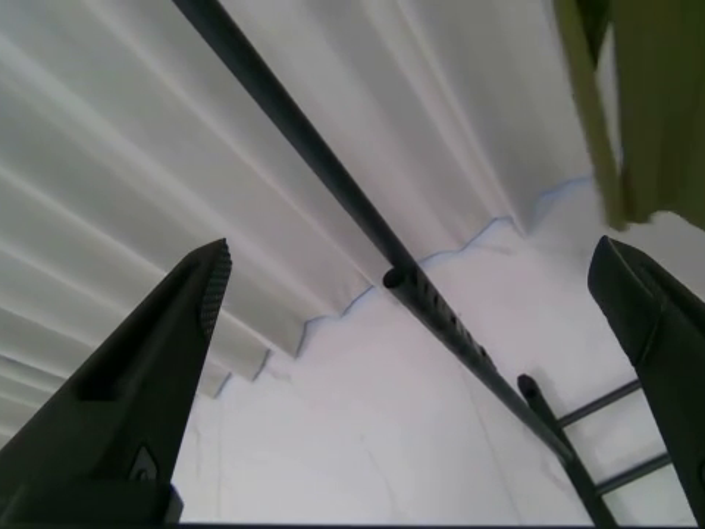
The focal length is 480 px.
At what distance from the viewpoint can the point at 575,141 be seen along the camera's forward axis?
1.167m

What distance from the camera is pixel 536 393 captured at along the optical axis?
1024mm

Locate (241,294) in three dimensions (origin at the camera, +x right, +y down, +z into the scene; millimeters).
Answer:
(-306, 84, 1331)

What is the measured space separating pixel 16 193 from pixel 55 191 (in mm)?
80

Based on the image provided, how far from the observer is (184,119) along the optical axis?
3.181 ft

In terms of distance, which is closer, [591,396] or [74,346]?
[591,396]

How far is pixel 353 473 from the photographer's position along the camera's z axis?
1.172 m

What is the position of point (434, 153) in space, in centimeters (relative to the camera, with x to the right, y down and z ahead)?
(19.6, -26.7, 114.7)

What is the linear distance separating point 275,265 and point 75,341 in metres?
0.593

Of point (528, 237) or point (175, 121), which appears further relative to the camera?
point (528, 237)

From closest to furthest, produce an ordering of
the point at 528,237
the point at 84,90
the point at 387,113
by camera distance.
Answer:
the point at 84,90, the point at 387,113, the point at 528,237

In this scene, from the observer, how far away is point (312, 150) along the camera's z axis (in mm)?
302

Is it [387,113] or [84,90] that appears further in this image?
[387,113]

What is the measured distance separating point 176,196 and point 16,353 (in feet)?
2.145

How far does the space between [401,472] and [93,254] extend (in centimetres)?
88.3

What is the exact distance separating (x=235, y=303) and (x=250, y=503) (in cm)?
54.0

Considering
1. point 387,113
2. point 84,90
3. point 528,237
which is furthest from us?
point 528,237

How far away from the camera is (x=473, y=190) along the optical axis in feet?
4.090

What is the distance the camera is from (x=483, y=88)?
1.037 meters

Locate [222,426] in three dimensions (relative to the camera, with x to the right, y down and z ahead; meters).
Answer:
(-0.404, 0.506, 1.496)

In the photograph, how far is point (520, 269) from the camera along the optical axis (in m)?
1.236

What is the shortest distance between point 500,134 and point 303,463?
97.4 centimetres

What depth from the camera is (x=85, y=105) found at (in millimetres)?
915
